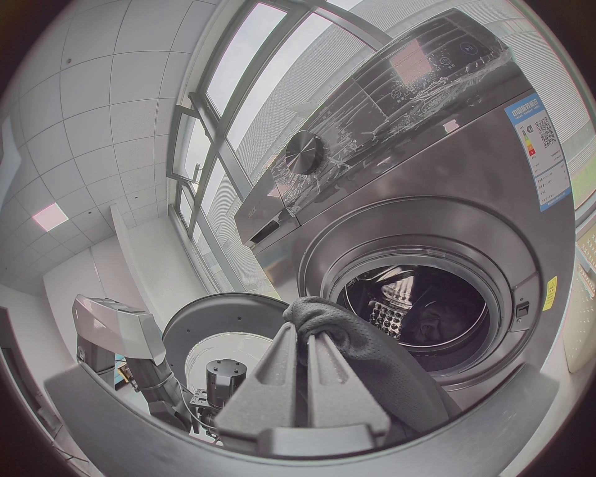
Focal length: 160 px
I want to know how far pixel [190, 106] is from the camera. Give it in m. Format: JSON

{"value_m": 1.42}

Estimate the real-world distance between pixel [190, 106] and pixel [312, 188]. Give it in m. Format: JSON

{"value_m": 2.42}

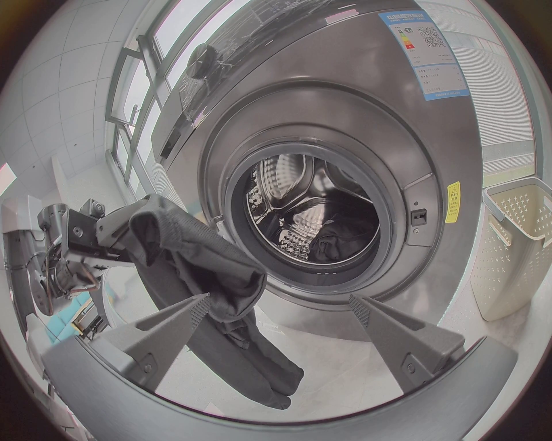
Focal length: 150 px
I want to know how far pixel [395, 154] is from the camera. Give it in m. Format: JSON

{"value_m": 0.13}

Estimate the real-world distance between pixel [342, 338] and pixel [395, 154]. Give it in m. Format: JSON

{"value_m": 0.54}

